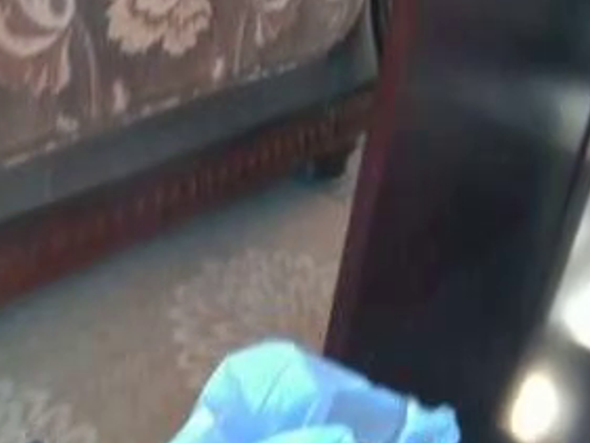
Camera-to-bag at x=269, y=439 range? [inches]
About 16.2 inches.
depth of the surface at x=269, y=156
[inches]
About 50.5 inches.
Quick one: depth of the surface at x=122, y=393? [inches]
About 35.8 inches.
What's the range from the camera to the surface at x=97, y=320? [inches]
About 39.7 inches.
